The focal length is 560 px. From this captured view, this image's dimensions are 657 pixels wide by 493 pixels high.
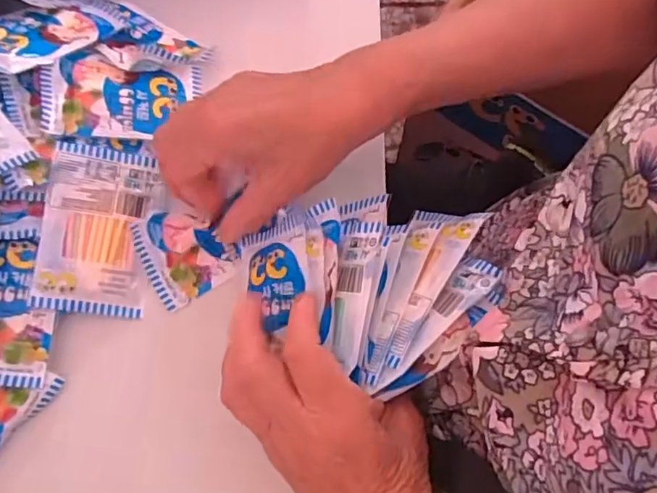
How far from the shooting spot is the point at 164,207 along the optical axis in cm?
36.9

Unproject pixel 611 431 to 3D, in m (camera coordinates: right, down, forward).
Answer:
(0.104, 0.068, 0.204)

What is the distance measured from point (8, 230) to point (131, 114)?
107 mm

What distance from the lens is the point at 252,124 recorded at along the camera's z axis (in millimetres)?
300

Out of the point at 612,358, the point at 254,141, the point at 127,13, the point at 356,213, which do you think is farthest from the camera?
the point at 127,13

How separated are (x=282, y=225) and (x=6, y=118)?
0.18m

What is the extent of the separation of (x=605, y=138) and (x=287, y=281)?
0.18m

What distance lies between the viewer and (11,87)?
0.37m

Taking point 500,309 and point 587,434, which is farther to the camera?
point 500,309

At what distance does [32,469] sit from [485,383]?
258 millimetres

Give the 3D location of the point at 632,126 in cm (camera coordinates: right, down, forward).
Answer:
(12.9, -5.1, 24.1)

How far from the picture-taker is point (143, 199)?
36.4cm

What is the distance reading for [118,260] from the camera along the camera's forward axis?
35.3 cm

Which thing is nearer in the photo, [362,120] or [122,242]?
[362,120]

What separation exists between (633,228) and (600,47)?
0.16 meters

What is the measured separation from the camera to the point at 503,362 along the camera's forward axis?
0.25 metres

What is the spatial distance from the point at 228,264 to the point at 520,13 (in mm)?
225

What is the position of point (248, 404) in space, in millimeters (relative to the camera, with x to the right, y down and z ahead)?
(-40, 80, 281)

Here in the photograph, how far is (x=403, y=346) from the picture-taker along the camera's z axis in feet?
0.96

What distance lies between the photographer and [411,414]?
0.969 feet

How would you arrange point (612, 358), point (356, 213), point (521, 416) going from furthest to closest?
point (356, 213)
point (521, 416)
point (612, 358)

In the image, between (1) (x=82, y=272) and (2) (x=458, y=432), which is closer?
(2) (x=458, y=432)

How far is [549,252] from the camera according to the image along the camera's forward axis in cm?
28.3
